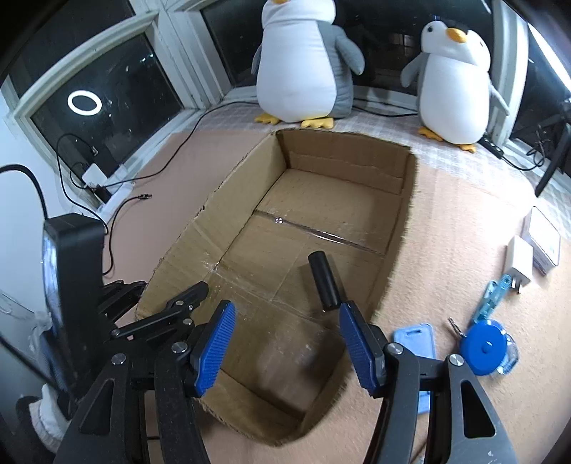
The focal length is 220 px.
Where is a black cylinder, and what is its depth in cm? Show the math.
Position in the image: (324, 282)
Edges: (315, 251), (333, 309)
Span in pixels = sqrt((333 - 315)**2 + (309 - 251)**2) = 61 px
True span ~ 5.4 cm
Distance = focal length * true span / span in pixels = 220 * 5.4 / 61 = 19.5 cm
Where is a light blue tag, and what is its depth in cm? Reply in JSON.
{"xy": [416, 339], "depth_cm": 14.9}
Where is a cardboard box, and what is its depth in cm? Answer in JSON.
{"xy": [321, 200], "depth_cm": 23.8}
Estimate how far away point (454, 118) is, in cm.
20.6
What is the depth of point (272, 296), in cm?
19.8
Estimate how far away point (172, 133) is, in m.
0.477
